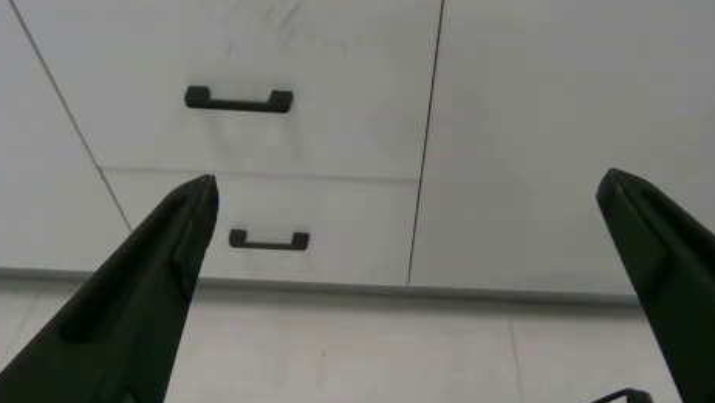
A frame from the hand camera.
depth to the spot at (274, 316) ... 799 millimeters
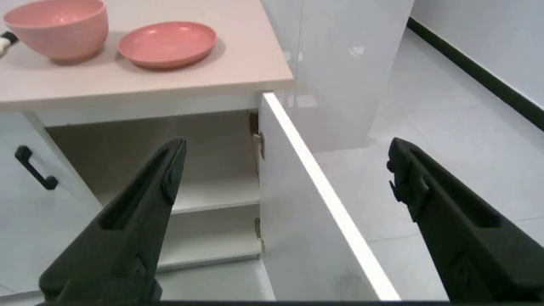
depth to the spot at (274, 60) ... 461 millimeters
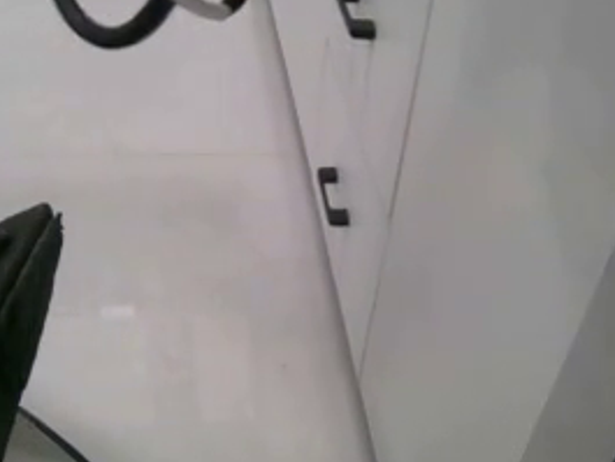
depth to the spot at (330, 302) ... 1000 millimeters
